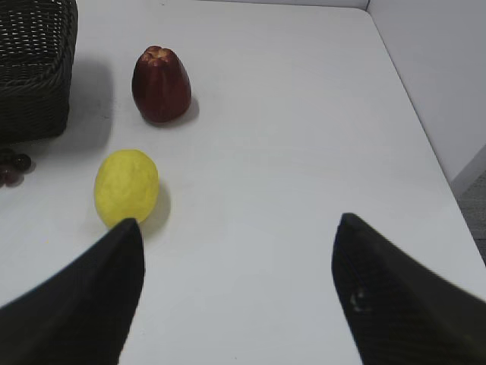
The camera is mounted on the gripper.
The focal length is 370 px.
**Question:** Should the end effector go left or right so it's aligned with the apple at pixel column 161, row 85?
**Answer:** Left.

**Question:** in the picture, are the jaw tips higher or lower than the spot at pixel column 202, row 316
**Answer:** Higher.

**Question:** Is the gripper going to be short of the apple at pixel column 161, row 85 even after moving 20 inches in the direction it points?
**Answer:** No.

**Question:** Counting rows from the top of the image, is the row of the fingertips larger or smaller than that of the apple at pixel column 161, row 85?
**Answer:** Larger.

